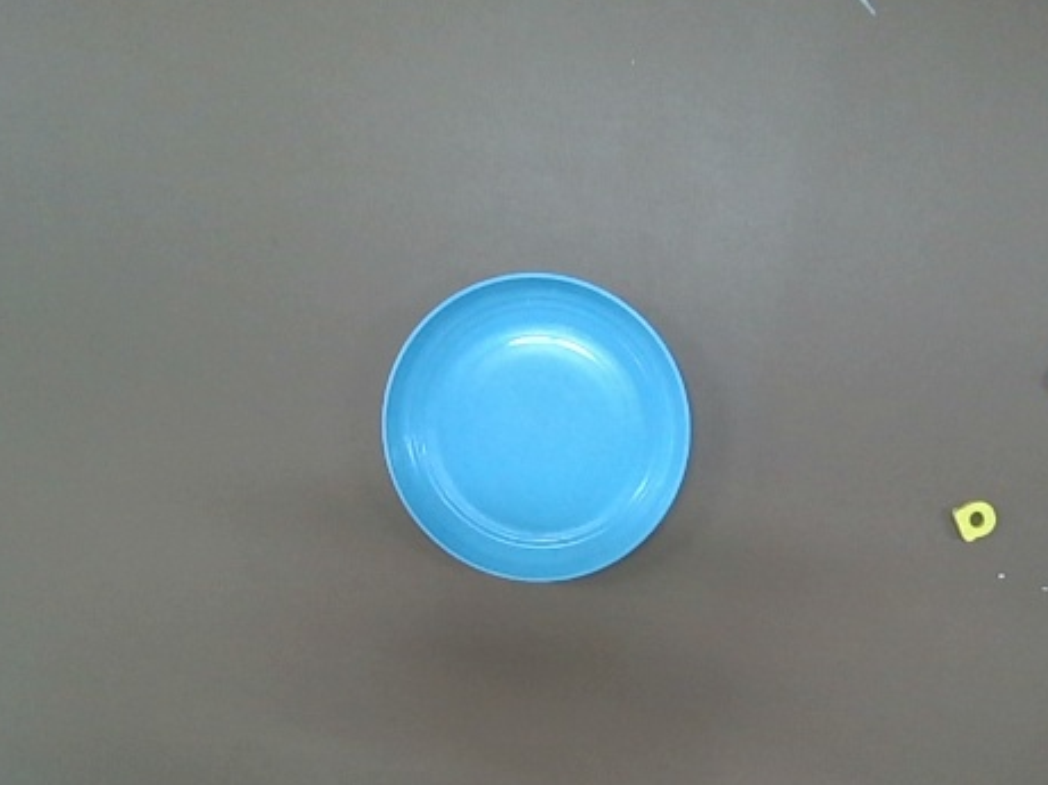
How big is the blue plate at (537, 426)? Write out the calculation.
Physical size: about 19.8 cm
Opposite edges: (383, 427), (692, 427)
Apparent size = 692 - 383 = 309 px
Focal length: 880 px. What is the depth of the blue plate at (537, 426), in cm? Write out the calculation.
Depth = focal length * physical size / apparent size = 880 * 19.8 / 309 = 56.4 cm
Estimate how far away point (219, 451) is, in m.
0.595
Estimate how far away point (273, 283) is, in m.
0.569
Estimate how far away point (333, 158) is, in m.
0.551
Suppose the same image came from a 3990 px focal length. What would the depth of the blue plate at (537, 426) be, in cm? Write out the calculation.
Depth = focal length * physical size / apparent size = 3990 * 19.8 / 309 = 255.7 cm
